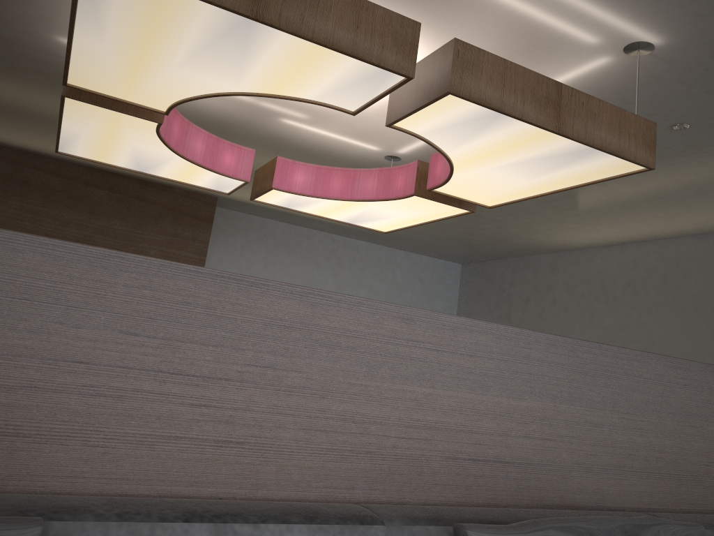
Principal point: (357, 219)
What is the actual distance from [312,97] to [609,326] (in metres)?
5.26

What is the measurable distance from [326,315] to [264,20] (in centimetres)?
116

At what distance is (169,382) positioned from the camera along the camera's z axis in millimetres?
1057

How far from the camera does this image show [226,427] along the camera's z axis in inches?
42.9

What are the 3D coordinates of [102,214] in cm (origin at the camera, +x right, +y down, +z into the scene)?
(-271, -5, 655)

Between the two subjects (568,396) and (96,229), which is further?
(96,229)

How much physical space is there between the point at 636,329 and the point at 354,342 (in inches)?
232

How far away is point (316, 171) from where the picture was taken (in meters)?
4.12

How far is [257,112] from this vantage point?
440 centimetres

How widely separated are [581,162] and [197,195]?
5079 mm

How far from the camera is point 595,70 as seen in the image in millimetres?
3191

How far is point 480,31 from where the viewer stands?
2.98m

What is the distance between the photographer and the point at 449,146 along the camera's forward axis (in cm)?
287

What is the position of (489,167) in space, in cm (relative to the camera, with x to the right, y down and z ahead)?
(66, -26, 307)

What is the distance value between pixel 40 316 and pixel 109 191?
605 centimetres

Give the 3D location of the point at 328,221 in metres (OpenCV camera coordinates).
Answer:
(-0.35, 0.03, 7.59)

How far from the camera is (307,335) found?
3.89ft

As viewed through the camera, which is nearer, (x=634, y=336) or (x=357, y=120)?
(x=357, y=120)

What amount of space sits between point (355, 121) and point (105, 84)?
194 centimetres

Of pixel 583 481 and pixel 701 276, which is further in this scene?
pixel 701 276

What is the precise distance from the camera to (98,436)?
1.00m

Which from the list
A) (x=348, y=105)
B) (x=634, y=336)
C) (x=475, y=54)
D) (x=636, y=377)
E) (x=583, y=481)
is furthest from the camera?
(x=634, y=336)

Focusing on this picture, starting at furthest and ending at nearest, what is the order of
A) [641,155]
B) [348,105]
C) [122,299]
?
[641,155]
[348,105]
[122,299]
